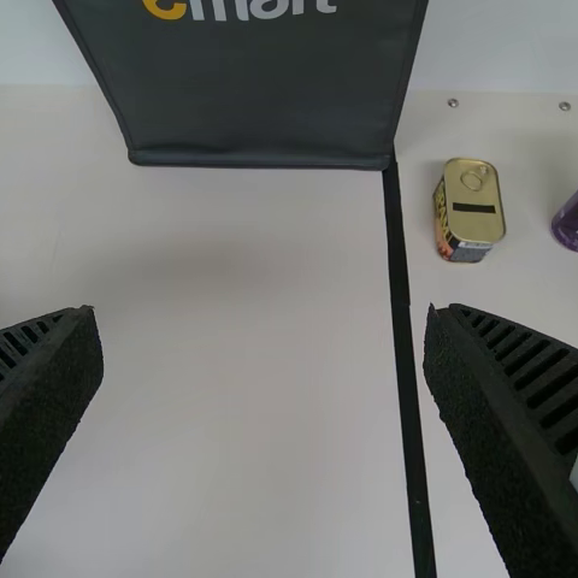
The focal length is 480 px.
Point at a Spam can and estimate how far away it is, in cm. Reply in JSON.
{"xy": [466, 198], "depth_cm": 47.5}
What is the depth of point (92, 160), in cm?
54.6
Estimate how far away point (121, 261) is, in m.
0.49
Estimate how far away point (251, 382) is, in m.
0.44
